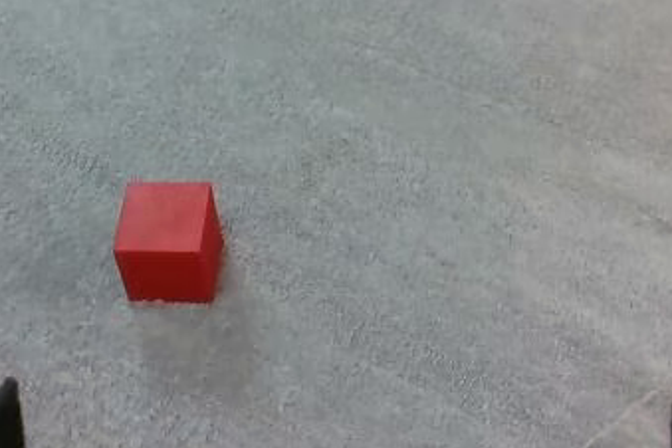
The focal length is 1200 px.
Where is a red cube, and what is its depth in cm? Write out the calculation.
Location: (171, 244)
Edge pixels: (168, 183), (168, 300)
Span in pixels = 300 - 183 = 117 px
Physical span: about 5.2 cm
Depth = focal length * physical span / span in pixels = 1200 * 5.2 / 117 = 53.3 cm
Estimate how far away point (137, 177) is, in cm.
59.2
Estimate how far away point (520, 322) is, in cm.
51.7
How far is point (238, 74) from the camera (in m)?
0.634
